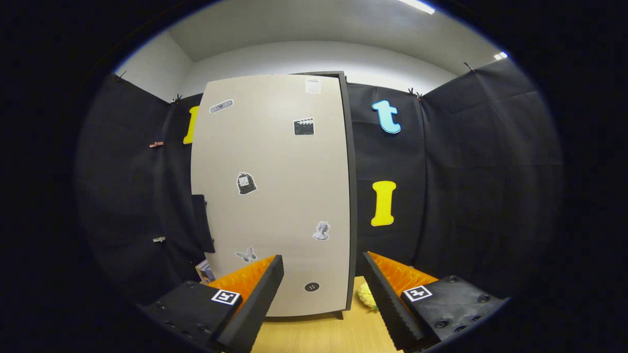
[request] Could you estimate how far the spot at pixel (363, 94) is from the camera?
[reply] Approx. 944 millimetres
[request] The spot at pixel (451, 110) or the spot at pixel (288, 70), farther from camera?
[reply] The spot at pixel (288, 70)
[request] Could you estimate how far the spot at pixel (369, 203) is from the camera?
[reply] Approx. 897 millimetres
